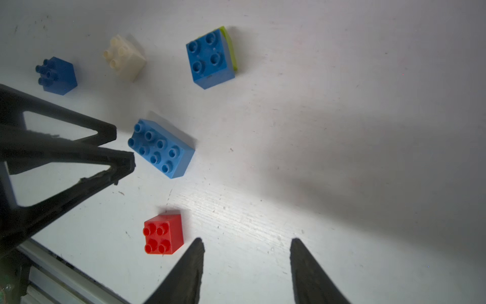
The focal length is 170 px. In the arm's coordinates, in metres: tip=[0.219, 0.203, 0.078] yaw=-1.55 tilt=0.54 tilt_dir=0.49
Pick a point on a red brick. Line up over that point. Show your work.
Red brick: pixel (162, 234)
Where the gripper would land: (263, 208)
Error right in the image ≈ -0.097 m
Error up in the image ≈ -0.026 m
Image right, in the arm's axes = (cos(yaw), sin(yaw)) = (cos(-1.55), sin(-1.55)) = (0.021, -1.000)
Image up, in the arm's axes = (-sin(yaw), cos(yaw)) = (1.000, 0.021)
Move = error right · image right + error up · image up = -0.097 · (0.021, -1.000) + (-0.026) · (1.000, 0.021) = (-0.028, 0.096) m
Target = tip + move = (0.219, 0.203) + (-0.028, 0.096) = (0.191, 0.299) m
Length of the move = √((-0.028)² + 0.096²) = 0.100 m
Lined up already (within 0.02 m)? 0.100 ≥ 0.02, so no
